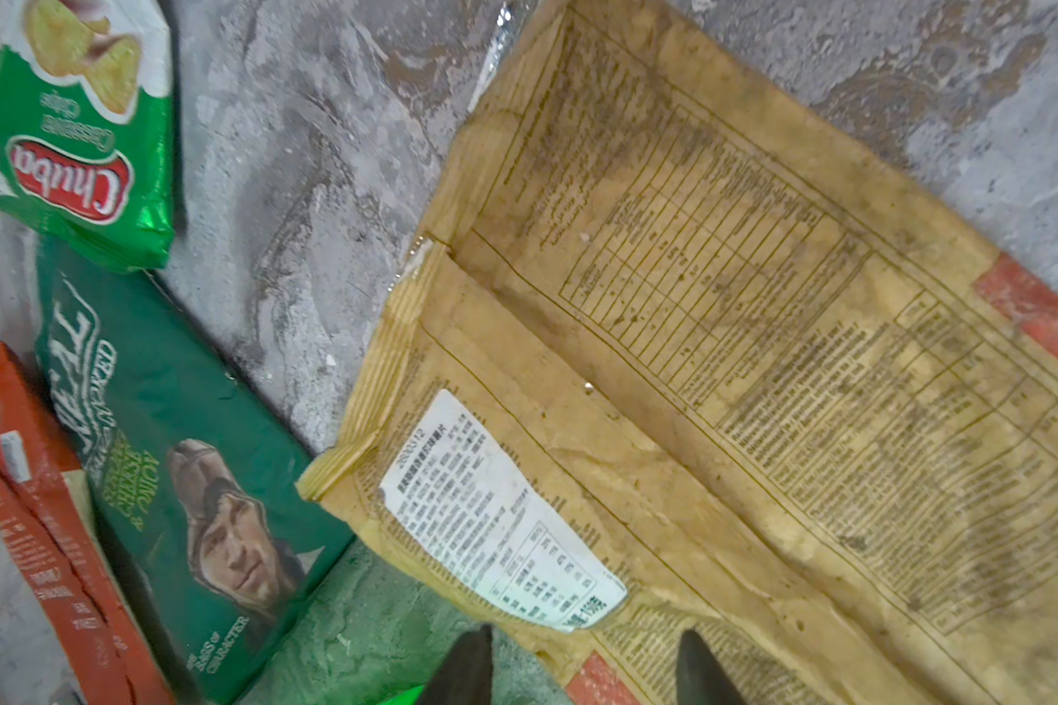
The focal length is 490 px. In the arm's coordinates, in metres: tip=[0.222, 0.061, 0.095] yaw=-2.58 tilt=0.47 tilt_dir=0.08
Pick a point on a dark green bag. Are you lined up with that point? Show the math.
Dark green bag: pixel (223, 552)
Where the gripper would land: (676, 495)
Gap right in the image: about -0.256 m
Gap up in the image: about -0.087 m
Image right, in the arm's axes = (cos(yaw), sin(yaw)) = (cos(-2.58), sin(-2.58)) = (-0.846, -0.533)
Image up, in the arm's axes = (-sin(yaw), cos(yaw)) = (0.533, -0.846)
Move = gap right * image right + gap up * image up = -0.256 * (-0.846, -0.533) + (-0.087) * (0.533, -0.846) = (0.170, 0.210) m
Goal = tip + move = (0.222, 0.061) + (0.170, 0.210) = (0.392, 0.271) m
Length of the move = sqrt(0.170^2 + 0.210^2) = 0.270 m
Lined up (within 0.02 m)? 0.270 >= 0.02, so no
